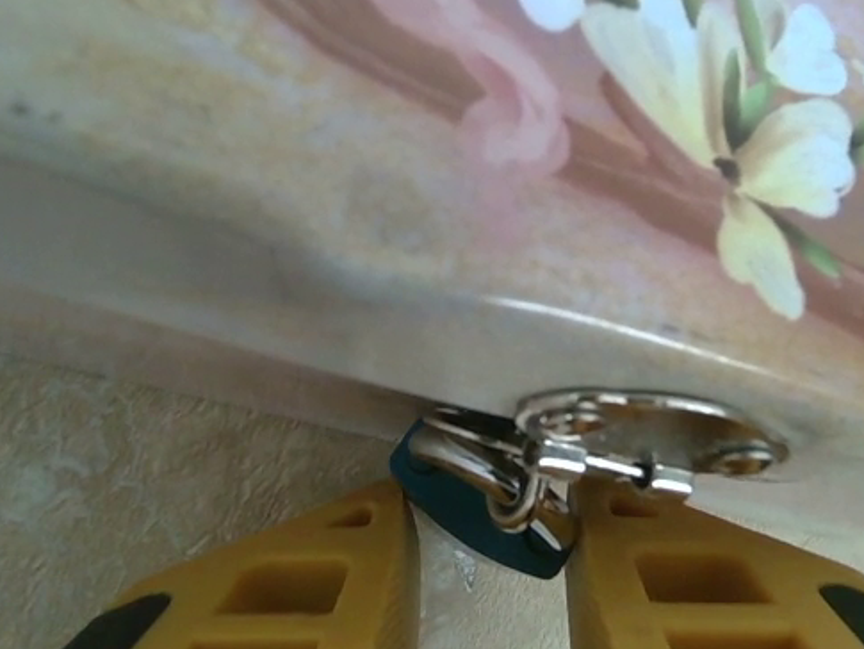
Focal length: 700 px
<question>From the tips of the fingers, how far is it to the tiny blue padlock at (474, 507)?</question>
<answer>0.9 centimeters</answer>
